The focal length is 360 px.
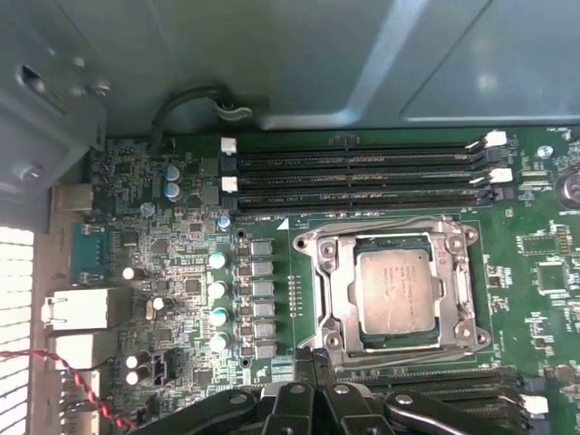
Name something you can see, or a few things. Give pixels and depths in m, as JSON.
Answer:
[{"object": "motherboard", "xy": [181, 236], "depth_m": 0.191}, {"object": "cpu cover", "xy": [461, 295], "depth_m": 0.188}]

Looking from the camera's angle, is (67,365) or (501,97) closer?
(67,365)

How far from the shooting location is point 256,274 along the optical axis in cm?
18.3

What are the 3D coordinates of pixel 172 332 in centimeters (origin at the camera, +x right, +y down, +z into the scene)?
(-6.1, 5.7, 18.4)

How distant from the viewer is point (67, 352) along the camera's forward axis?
0.504 feet

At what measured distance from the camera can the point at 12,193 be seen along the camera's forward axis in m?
0.129

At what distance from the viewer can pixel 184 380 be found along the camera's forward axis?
0.593 ft

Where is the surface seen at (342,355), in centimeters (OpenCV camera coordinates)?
(2.7, 6.9, 18.3)

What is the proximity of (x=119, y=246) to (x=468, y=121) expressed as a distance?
8.11 inches

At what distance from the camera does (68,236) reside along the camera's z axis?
173 millimetres

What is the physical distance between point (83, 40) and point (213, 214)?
0.097 metres

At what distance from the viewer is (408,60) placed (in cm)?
14.2

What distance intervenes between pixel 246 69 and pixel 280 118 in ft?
0.160

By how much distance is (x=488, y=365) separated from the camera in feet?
0.619

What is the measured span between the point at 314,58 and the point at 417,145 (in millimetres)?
87

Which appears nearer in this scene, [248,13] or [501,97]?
[248,13]

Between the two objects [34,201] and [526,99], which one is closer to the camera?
[34,201]

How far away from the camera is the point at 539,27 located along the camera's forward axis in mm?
126
